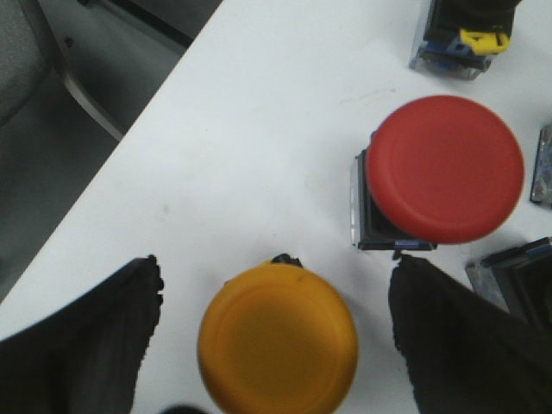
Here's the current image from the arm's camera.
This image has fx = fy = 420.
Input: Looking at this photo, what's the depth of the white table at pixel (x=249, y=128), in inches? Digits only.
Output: 7.4
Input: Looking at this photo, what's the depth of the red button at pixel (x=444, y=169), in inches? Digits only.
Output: 4.1
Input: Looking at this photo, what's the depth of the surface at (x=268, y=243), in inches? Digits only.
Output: 7.0
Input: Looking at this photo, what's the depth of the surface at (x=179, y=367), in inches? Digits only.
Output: 6.8
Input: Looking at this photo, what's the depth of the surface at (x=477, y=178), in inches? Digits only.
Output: 4.1
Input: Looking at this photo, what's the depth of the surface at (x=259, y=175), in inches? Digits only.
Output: 7.3
